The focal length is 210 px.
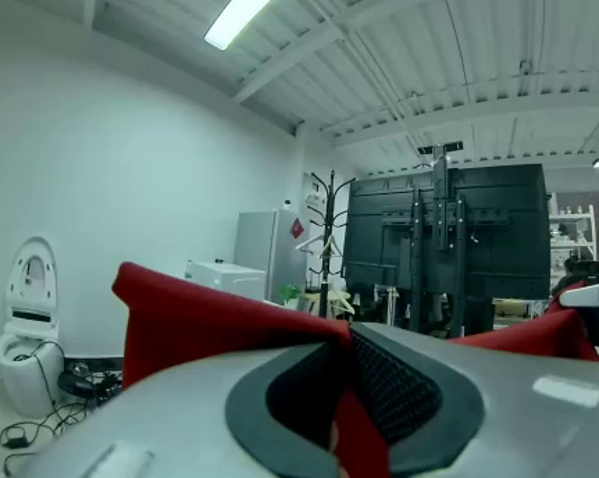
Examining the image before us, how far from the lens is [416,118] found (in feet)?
6.32

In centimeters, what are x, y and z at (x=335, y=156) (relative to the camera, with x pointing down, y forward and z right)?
(-124.6, 294.3, 52.0)

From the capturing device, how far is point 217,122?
1860 mm

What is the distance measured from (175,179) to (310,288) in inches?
66.25

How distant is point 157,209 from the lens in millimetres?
1575

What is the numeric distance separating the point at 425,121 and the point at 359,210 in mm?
1606

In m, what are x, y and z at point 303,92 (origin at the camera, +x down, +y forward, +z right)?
(-1.575, 1.953, -0.004)

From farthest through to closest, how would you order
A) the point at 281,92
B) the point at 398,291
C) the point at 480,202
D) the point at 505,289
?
1. the point at 398,291
2. the point at 281,92
3. the point at 480,202
4. the point at 505,289

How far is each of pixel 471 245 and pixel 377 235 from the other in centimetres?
53.3

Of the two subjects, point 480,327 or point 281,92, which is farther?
point 281,92

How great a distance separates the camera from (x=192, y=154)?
173.4 cm

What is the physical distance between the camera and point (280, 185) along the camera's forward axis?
245.8 cm

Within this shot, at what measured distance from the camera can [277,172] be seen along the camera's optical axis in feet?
7.93

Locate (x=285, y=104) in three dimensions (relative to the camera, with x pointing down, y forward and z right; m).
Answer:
(-1.570, 2.197, -0.209)

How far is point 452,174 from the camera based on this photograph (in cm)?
89.9

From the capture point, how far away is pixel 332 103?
206.7 cm

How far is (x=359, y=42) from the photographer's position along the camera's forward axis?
120.7 centimetres

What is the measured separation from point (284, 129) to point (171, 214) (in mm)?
1658

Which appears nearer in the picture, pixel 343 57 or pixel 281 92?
pixel 343 57

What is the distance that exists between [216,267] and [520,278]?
5.248 feet

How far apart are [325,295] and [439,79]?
2.16 metres

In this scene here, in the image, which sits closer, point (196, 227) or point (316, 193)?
point (196, 227)

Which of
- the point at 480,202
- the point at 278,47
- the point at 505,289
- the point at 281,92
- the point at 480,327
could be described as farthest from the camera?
the point at 281,92
